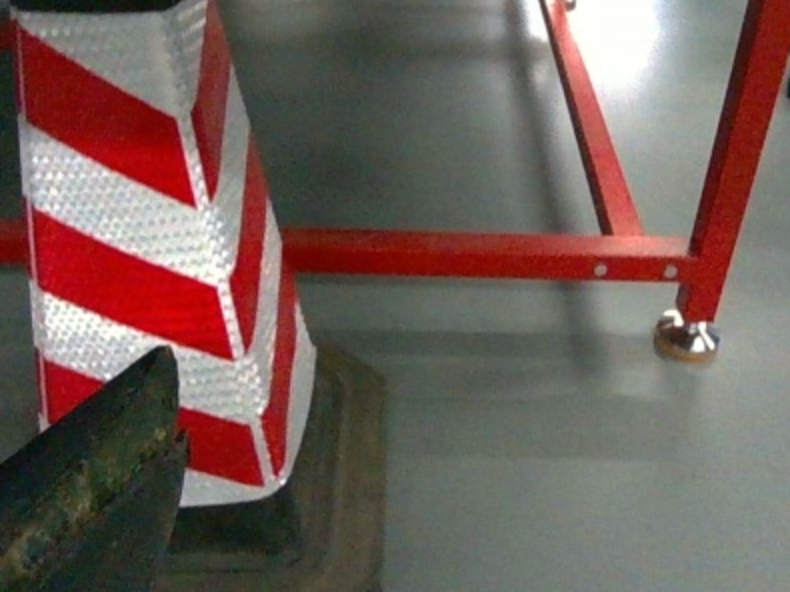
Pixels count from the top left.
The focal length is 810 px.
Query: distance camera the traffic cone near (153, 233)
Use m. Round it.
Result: 0.57 metres.
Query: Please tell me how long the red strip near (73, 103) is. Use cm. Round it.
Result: 12 centimetres.
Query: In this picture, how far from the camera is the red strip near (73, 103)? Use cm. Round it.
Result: 53 centimetres.
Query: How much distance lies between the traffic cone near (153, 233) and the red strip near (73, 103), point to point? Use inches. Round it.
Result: 4 inches.
